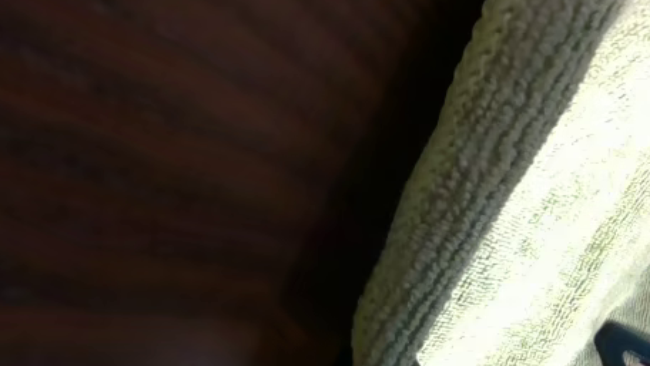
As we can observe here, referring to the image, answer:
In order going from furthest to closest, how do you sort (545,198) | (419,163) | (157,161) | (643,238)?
1. (643,238)
2. (545,198)
3. (419,163)
4. (157,161)

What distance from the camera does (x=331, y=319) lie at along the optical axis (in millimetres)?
90

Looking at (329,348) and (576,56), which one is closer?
(576,56)

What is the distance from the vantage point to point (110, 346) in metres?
0.063

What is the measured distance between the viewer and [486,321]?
0.127 metres

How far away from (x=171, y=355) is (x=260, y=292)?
16 mm

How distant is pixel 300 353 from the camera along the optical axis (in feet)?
0.293

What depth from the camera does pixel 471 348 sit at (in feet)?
0.426

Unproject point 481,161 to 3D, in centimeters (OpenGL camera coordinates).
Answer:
(2.4, 0.3, -7.0)

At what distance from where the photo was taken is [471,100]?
6.9 centimetres

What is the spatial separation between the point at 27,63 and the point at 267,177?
0.030m

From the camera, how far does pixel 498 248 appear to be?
0.110m

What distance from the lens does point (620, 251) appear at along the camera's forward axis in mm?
181

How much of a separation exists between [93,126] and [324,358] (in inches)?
2.61

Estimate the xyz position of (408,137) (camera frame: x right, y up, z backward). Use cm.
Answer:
(1.4, 0.8, -7.8)

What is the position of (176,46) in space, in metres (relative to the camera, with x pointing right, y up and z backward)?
(-0.015, 0.014, -0.050)

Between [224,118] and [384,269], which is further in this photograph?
[384,269]

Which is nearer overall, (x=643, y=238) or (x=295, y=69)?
(x=295, y=69)

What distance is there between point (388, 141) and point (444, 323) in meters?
0.056

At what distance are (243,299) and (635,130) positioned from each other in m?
0.123

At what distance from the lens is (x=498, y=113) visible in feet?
0.224

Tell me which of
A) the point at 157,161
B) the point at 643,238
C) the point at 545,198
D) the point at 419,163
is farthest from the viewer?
the point at 643,238

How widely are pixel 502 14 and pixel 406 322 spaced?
50 mm
